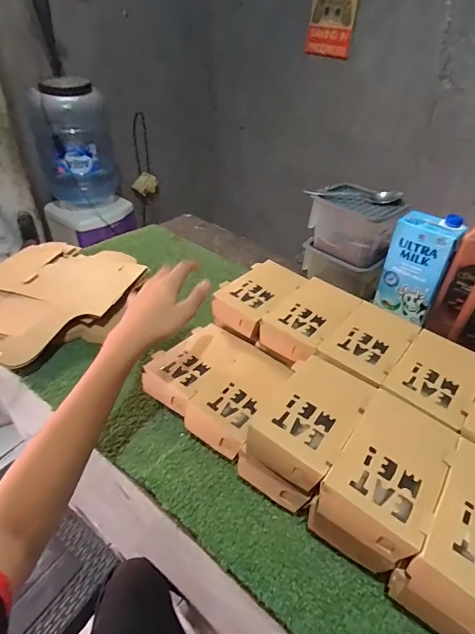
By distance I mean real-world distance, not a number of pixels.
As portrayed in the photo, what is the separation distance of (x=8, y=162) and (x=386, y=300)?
1113 mm

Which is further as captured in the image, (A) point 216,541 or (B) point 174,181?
(B) point 174,181

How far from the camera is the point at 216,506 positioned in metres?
0.433

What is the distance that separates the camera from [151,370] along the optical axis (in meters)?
0.529

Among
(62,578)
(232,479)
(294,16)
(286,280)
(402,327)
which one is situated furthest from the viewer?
(294,16)

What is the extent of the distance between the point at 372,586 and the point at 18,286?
688mm

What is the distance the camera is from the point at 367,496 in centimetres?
33.9

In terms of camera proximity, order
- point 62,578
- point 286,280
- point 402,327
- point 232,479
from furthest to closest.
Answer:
point 62,578
point 286,280
point 402,327
point 232,479

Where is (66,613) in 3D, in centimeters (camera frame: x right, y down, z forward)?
(-37.5, 64.8, 82.0)

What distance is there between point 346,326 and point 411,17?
5.140 ft

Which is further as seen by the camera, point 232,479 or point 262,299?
point 262,299

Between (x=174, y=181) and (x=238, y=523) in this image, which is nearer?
(x=238, y=523)

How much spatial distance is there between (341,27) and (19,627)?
7.272ft

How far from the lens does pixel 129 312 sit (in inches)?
17.37

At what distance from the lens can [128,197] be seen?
2.104m

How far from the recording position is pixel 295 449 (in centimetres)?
37.9

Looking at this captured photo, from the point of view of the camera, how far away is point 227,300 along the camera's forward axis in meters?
0.584

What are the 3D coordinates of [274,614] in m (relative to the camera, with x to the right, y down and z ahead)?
(0.035, 0.283, 0.358)

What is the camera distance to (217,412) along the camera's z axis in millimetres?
472

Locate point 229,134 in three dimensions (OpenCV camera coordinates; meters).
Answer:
(-0.045, -0.996, 2.049)

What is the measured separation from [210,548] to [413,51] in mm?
1851

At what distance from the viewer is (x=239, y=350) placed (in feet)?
1.851

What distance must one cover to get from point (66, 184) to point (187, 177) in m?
0.796
